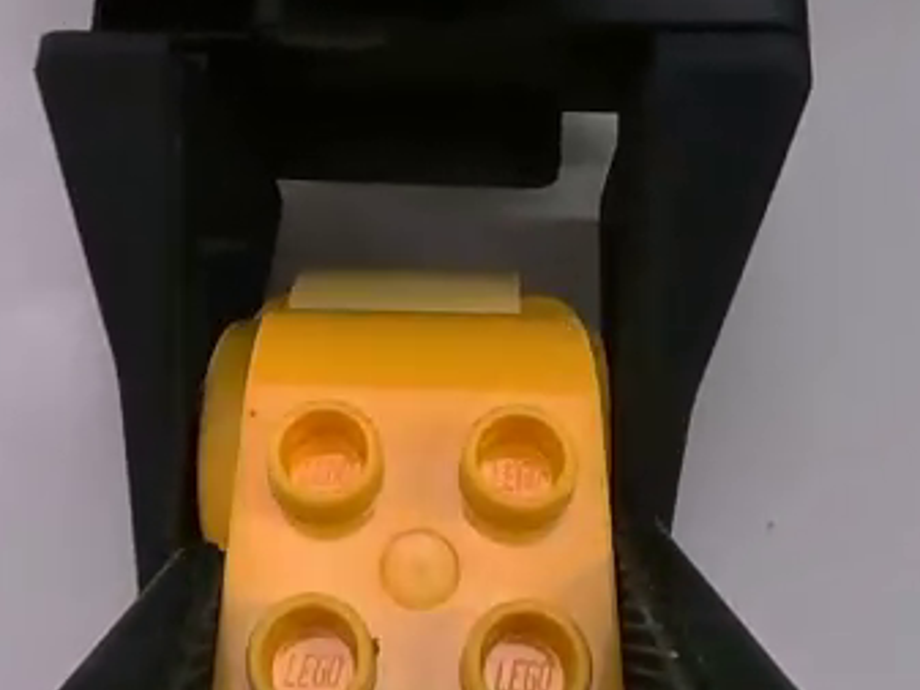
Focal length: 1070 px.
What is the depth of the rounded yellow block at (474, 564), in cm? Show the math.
Real size ≈ 3.2 cm
Endpoints: (227, 564), (610, 564)
Size in pixels = 610 − 227 = 383 px
Distance = focal length × real size / size in pixels = 1070 × 3.2 / 383 = 8.9 cm
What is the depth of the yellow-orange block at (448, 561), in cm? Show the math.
Real size ≈ 3.2 cm
Endpoints: (225, 561), (612, 561)
Size in pixels = 612 − 225 = 387 px
Distance = focal length × real size / size in pixels = 1070 × 3.2 / 387 = 8.8 cm
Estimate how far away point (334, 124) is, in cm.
17.1
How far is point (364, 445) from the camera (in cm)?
9.3
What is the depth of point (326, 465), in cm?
9.4
